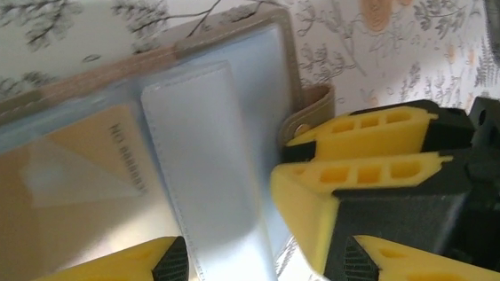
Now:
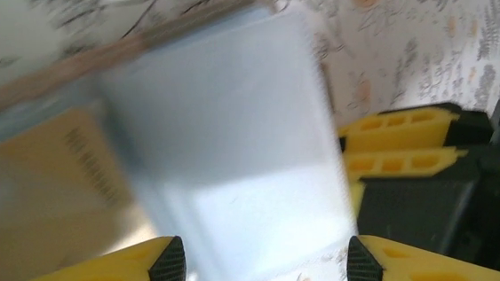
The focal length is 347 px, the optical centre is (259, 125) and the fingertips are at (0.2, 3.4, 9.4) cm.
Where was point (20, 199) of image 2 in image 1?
[71, 181]
